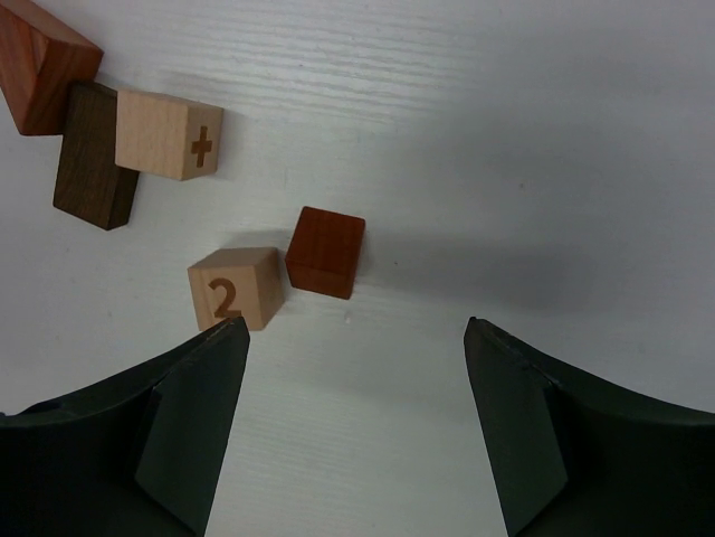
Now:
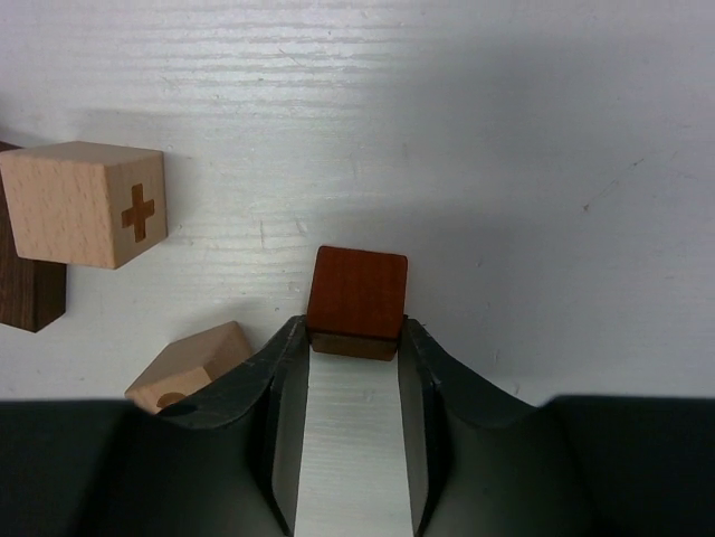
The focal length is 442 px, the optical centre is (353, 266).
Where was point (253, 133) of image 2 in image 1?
[289, 103]
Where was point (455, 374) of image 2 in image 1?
on the gripper
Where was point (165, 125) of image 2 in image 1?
[228, 90]
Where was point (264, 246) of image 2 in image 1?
[286, 188]
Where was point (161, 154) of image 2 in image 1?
[222, 110]
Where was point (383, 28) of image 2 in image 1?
[390, 40]
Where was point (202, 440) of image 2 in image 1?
on the gripper
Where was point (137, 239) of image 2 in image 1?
[198, 166]
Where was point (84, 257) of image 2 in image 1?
[161, 169]
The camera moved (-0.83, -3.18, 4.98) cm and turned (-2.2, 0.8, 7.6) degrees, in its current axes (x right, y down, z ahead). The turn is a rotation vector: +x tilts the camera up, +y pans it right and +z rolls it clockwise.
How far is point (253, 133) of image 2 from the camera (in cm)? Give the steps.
In image 1: (289, 103)
Lens distortion: small
Corrected for the turn = (289, 103) rotated by (2.2, -0.8, -7.6) degrees = (259, 94)
Disparity in y = 94 - 133 = -39 px
Pixels from centre = 94 - 266 = -172 px
Depth = (focal length * move down - pixels from centre * move ahead) / disparity = (442 * (-3.18) - (-172) * 4.98) / (-39) = (-1405.56 - (-856.56)) / (-39) = -549 / (-39) = 14.1 cm
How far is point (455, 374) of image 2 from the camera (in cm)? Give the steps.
In image 1: it moves with the camera, so can't triangulate
Estimated depth ≈ 9.2 cm
